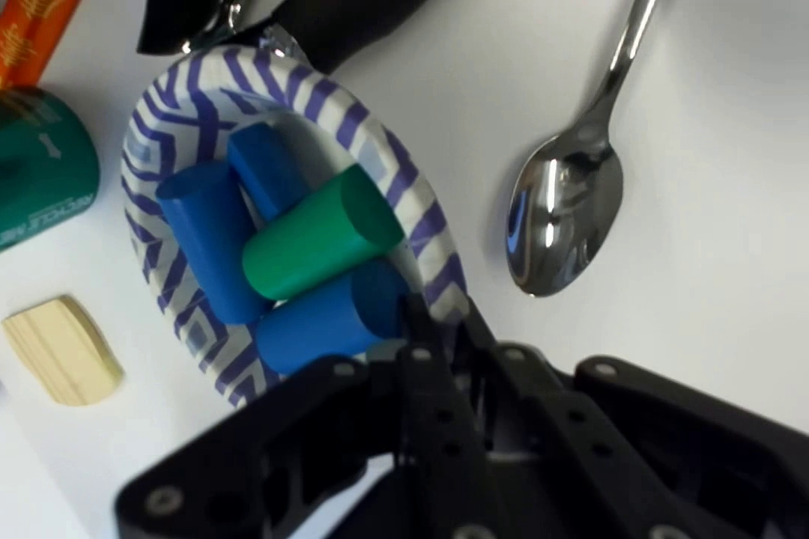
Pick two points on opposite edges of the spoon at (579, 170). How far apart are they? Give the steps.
Physical span ≈ 9.0 cm
Edges: (522, 290), (637, 50)
Span in pixels = √((637 − 522)² + (290 − 50)²) = 266 px
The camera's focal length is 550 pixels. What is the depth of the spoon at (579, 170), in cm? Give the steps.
Distance = focal length × physical span / span in pixels = 550 × 9.0 / 266 = 18.6 cm
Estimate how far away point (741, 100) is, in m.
0.183
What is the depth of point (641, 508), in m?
0.074
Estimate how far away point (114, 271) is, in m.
0.305
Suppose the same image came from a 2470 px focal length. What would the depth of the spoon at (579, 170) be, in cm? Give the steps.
Distance = focal length × physical span / span in pixels = 2470 × 9.0 / 266 = 83.6 cm
